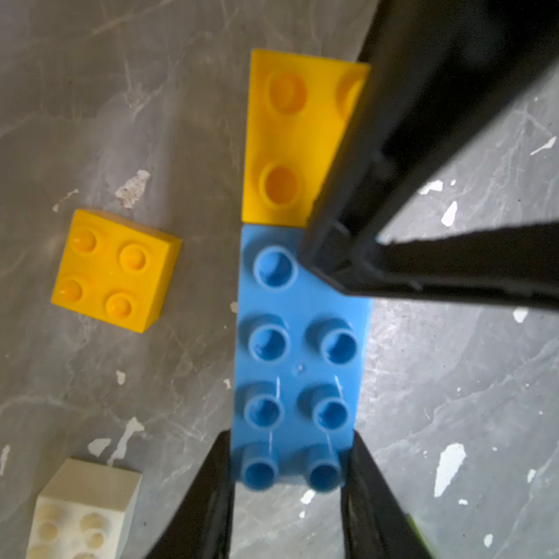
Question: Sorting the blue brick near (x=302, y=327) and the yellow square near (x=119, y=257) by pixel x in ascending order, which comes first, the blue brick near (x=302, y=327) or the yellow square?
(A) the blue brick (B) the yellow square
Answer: B

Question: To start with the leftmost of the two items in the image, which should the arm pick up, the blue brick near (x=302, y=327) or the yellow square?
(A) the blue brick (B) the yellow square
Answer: B

